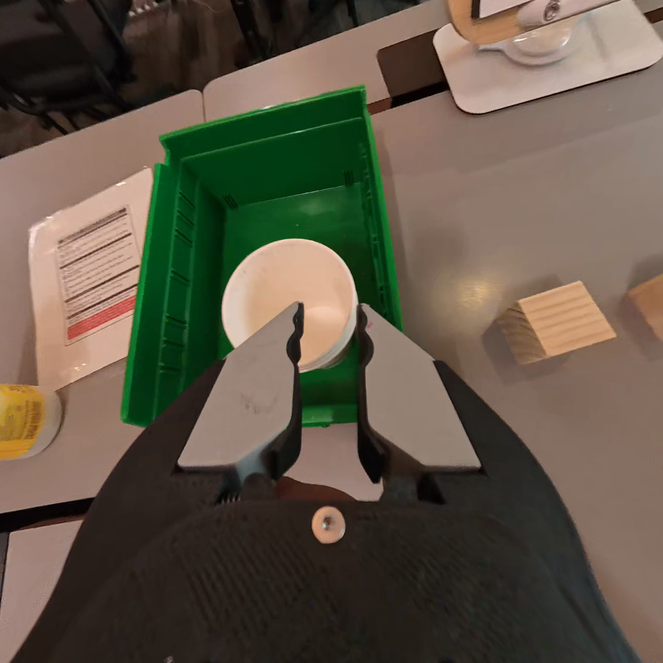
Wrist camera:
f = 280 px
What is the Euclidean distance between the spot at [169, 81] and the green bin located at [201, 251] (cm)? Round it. 218 cm.
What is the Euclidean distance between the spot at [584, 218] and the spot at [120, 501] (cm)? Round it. 41 cm.
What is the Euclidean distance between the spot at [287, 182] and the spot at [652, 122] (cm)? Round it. 40 cm.
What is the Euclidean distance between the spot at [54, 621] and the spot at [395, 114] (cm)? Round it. 48 cm.
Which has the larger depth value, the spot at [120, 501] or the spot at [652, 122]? The spot at [652, 122].
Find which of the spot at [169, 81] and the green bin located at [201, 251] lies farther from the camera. The spot at [169, 81].
